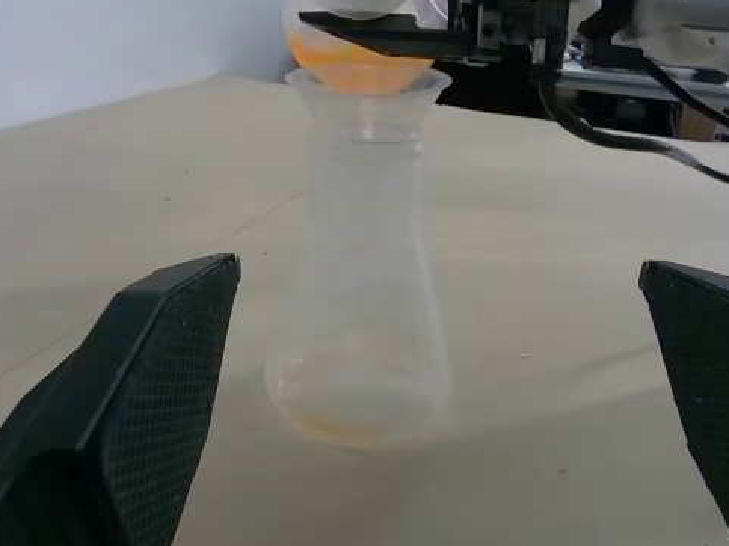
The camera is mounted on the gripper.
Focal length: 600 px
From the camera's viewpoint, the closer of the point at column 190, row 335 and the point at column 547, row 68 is the point at column 190, row 335.
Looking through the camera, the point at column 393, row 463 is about 10 inches away.
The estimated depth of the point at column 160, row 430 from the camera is 3 inches.
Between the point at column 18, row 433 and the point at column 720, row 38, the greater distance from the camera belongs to the point at column 720, row 38.
